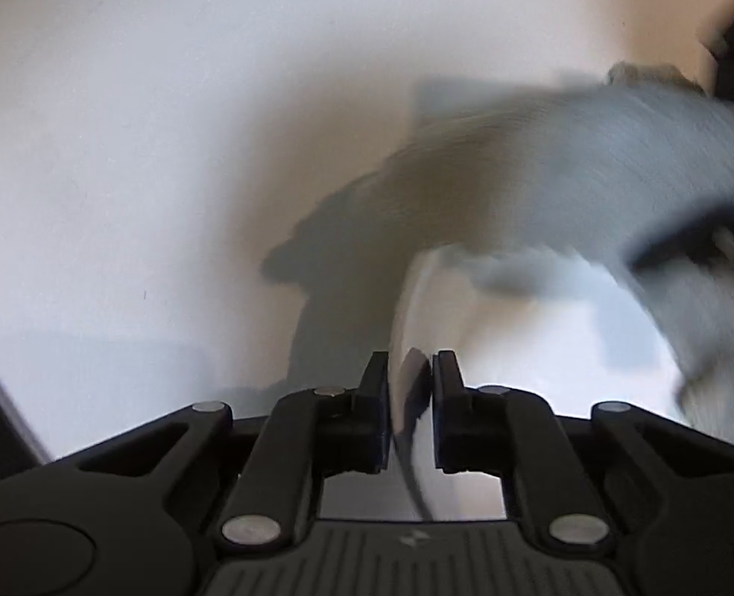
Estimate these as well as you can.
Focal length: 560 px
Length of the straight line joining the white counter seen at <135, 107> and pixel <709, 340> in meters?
0.270

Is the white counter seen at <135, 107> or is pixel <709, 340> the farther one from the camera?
white counter seen at <135, 107>

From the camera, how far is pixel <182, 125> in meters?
0.241

